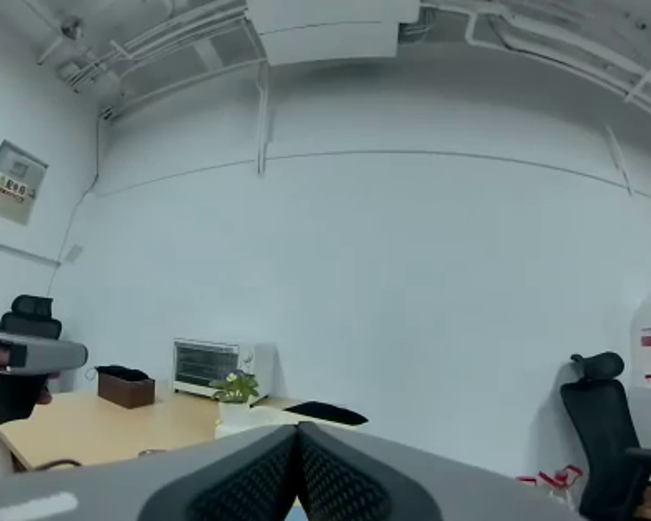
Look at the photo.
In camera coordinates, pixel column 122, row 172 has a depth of 5.7ft.
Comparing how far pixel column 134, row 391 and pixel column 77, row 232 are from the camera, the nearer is pixel column 134, row 391.
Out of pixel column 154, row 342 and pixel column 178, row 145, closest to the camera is pixel column 154, row 342.
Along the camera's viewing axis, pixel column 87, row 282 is 4.9ft out.
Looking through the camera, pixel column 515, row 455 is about 2.8ft away.
